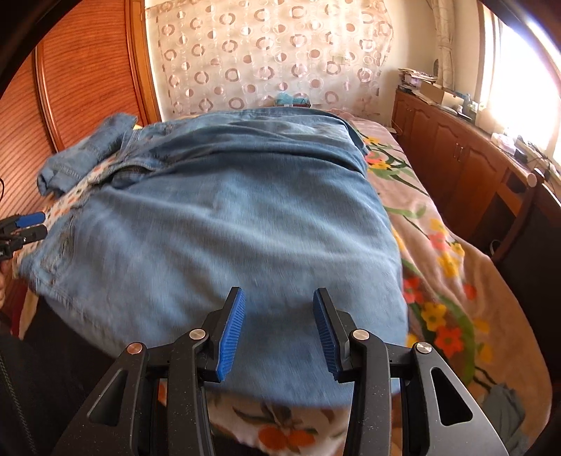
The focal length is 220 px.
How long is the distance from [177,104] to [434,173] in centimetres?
238.7

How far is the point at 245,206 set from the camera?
17.3 centimetres

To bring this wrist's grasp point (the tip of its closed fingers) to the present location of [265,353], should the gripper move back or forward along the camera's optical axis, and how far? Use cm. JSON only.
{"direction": "back", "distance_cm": 2.7}

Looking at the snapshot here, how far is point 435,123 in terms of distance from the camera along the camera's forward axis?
3.354ft

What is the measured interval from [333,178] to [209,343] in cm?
17.9

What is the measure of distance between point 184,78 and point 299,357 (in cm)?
236.6

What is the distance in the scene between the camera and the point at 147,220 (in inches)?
6.14

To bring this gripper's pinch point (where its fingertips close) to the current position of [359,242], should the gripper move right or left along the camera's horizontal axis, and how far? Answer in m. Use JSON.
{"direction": "right", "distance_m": 0.058}

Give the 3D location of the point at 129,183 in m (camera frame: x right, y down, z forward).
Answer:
(-0.190, -0.069, 0.220)

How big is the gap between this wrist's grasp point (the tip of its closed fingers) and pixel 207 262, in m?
0.051

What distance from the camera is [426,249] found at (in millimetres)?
443

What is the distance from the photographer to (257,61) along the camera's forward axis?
4.718 feet

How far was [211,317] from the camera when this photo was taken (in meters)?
0.086

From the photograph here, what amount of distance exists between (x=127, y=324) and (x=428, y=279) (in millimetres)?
512

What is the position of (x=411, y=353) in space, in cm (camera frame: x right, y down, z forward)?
(5.0, 4.4, 6.2)

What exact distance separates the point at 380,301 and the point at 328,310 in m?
0.044

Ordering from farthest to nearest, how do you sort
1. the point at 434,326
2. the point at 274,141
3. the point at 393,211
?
the point at 393,211 > the point at 434,326 > the point at 274,141

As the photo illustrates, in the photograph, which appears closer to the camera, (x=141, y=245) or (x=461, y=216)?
(x=141, y=245)

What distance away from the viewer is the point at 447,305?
13.14 inches

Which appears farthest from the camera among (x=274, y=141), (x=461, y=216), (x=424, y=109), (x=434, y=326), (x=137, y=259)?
(x=424, y=109)

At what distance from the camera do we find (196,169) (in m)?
0.217

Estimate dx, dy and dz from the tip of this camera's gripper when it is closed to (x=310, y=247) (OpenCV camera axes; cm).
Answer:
(2.0, -3.0, 1.2)

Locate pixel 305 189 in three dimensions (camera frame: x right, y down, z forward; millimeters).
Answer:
(23, -44, 192)

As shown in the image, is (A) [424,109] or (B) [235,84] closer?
(A) [424,109]

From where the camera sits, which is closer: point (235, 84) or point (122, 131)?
point (122, 131)

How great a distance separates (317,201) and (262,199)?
46 millimetres

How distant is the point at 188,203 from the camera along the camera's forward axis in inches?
6.76
